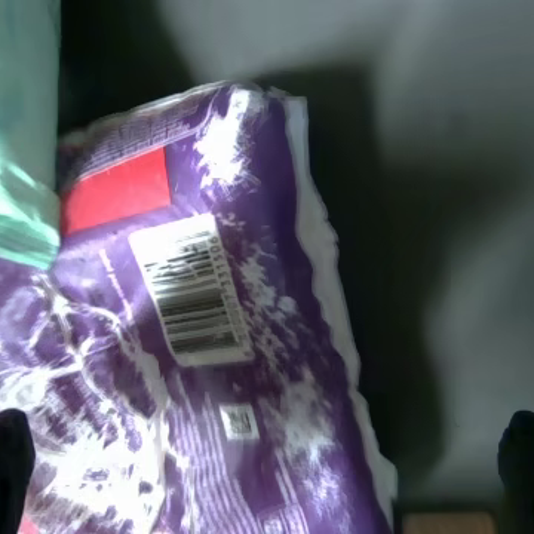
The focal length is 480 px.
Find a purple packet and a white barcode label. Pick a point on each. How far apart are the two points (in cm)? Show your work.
Purple packet: pixel (166, 349), depth ≈ 11.5 cm
White barcode label: pixel (177, 246), depth ≈ 10.6 cm
Gap in the image plane ≈ 2.4 cm
Depth gap = 11.5 - 10.6 = 0.9 cm
Distance = sqrt(gap in the image plane^2 + depth gap^2) = sqrt(2.4^2 + 0.9^2) = 2.6 cm
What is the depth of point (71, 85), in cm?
15.1
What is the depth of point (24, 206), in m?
0.106
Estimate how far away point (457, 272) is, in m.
0.138
